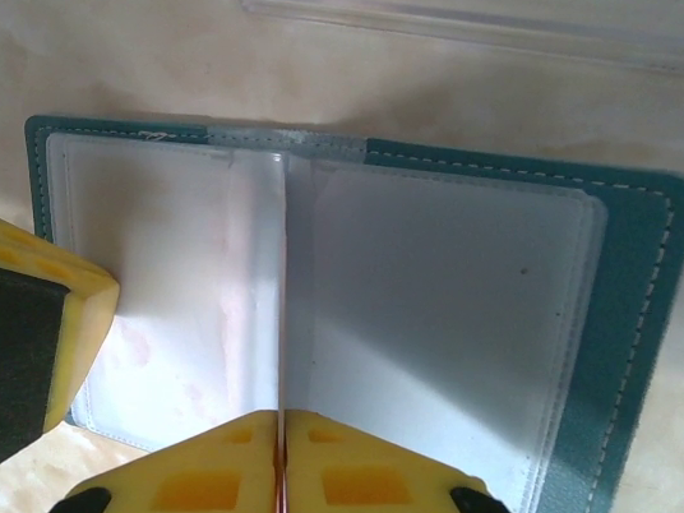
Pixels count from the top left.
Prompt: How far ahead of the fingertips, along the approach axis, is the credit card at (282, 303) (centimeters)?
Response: The fingertips would draw level with the credit card at (282, 303) after a forward move of 3.7 cm.

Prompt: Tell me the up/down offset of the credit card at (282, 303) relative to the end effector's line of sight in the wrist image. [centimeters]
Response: In the wrist camera image, the vertical offset of the credit card at (282, 303) from the gripper's pointing line is 0.5 cm up.

